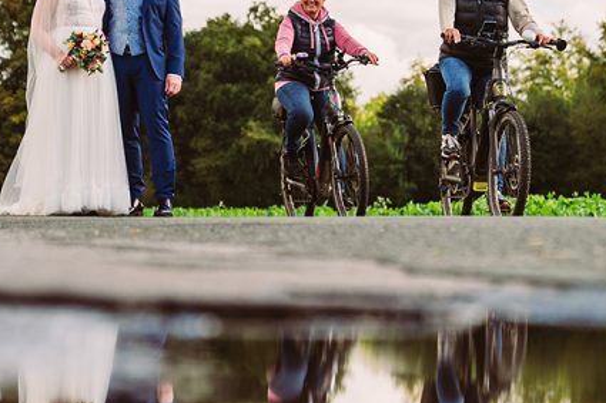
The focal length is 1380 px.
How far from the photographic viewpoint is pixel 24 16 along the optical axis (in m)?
61.0

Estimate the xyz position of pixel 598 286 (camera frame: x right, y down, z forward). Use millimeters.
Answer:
(513, 149, 2398)

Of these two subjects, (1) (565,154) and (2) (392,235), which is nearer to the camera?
(2) (392,235)

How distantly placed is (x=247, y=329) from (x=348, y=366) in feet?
0.92

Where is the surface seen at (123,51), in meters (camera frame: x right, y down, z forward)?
(-1.34, -1.12, 10.28)

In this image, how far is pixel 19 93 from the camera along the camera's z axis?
197 feet

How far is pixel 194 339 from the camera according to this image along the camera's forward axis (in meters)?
1.87

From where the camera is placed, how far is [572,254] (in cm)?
320

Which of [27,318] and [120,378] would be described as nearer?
[120,378]

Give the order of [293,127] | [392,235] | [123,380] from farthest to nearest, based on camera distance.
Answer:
[293,127] > [392,235] > [123,380]

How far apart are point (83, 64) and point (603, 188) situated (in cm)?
5229

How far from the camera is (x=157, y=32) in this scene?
401 inches

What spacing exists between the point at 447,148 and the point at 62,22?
3022 millimetres

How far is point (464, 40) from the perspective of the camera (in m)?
10.00

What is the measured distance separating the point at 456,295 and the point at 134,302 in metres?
0.53

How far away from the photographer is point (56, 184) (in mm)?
10519

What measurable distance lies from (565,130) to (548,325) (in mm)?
59271

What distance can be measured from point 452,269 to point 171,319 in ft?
2.87

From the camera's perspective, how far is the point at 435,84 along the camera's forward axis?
1055cm

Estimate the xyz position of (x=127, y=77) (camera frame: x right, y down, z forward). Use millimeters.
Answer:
(-1324, -937, 10434)

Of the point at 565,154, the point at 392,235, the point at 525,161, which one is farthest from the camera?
the point at 565,154

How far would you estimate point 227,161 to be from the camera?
59405 mm

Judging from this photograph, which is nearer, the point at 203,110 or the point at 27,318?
the point at 27,318
